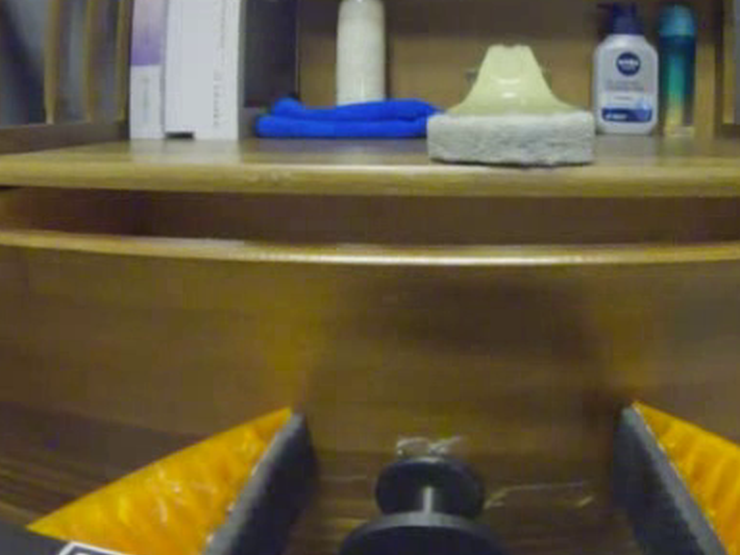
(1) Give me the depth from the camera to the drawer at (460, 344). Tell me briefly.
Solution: The camera is 14.3 cm from the drawer at (460, 344).
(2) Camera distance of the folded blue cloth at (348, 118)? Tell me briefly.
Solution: Estimated at 44.4 cm.
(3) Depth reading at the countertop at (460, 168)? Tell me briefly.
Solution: 23.9 cm, roughly.
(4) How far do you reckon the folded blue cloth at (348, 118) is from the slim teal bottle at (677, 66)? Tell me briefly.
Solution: That's roughly 32.1 cm.
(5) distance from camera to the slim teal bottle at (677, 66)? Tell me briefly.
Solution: 49.7 cm or so.
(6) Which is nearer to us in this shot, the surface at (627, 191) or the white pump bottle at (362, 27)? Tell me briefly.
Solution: Going with the surface at (627, 191).
